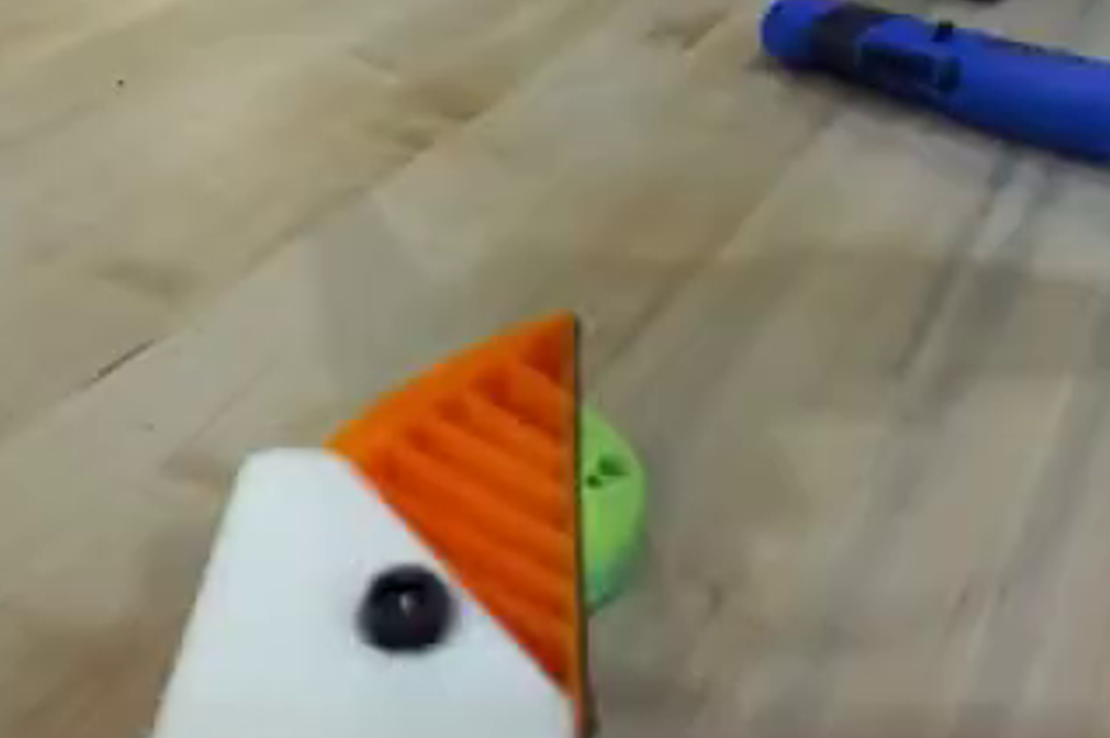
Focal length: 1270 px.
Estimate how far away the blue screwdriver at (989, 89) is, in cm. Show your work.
True size ≈ 4.3 cm
Endpoints: (981, 126), (1002, 38)
Size in pixels = √((1002 − 981)² + (126 − 38)²) = 90 px
Depth = focal length × true size ÷ size in pixels = 1270 × 4.3 ÷ 90 = 60.7 cm
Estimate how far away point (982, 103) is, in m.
0.623
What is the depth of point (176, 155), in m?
0.536
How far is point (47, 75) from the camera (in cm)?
57.8
